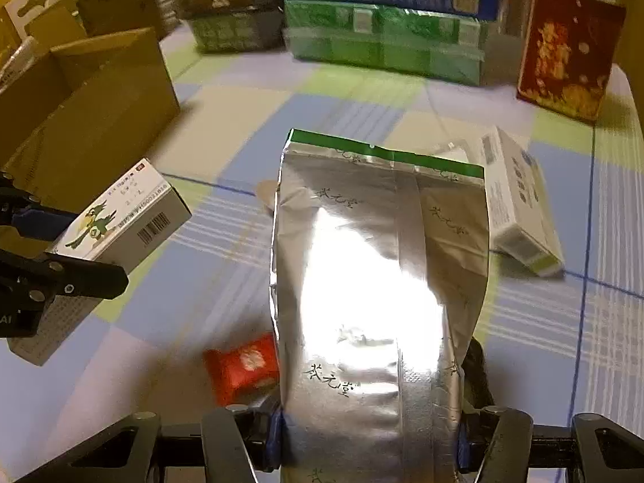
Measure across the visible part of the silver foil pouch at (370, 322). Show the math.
True size ~ 5.6 cm
Edges: (272, 315), (472, 331)
Size in the image = sqrt((472 - 272)**2 + (331 - 315)**2) = 201 px
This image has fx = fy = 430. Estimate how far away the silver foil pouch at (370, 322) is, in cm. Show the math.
Distance = focal length * true size / size in the image = 430 * 5.6 / 201 = 12.0 cm
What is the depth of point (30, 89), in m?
0.402
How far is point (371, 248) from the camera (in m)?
0.123
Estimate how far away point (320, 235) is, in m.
0.125
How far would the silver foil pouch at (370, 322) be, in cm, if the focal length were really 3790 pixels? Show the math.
Distance = focal length * true size / size in the image = 3790 * 5.6 / 201 = 105.6 cm
